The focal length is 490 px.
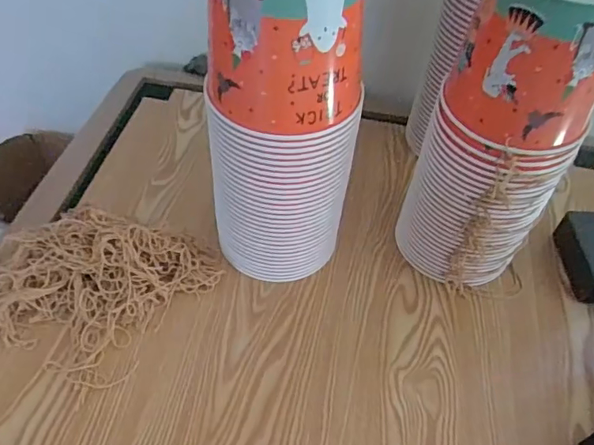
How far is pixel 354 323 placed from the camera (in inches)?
24.22

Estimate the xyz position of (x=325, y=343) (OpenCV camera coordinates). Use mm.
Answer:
(36, 152, 593)

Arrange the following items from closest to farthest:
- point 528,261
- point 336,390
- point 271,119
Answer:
1. point 271,119
2. point 336,390
3. point 528,261

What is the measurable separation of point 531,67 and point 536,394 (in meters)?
0.367

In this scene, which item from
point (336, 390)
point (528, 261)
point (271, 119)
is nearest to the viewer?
point (271, 119)

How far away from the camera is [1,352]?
1.820 feet

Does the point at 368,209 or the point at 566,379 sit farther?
the point at 368,209

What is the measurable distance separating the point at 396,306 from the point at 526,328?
174 millimetres

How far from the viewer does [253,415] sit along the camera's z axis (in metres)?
0.522

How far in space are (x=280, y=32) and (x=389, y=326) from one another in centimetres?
36.7

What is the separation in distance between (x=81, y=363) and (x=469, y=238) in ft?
1.568

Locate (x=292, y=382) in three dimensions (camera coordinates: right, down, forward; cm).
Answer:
(-0.5, 19.0, 55.2)

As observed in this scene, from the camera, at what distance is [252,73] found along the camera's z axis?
45.2 cm

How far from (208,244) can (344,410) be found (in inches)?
11.69

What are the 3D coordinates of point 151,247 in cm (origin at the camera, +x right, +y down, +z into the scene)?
(-18.0, 3.5, 60.9)

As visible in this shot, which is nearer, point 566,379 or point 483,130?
point 483,130

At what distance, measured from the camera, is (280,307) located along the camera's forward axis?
24.65 inches

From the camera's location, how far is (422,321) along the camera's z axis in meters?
0.622

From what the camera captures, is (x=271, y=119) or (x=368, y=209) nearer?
(x=271, y=119)

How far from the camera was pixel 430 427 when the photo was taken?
521 millimetres

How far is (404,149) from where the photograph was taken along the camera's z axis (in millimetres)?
872

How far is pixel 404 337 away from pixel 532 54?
0.337 meters

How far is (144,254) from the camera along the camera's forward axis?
24.11 inches
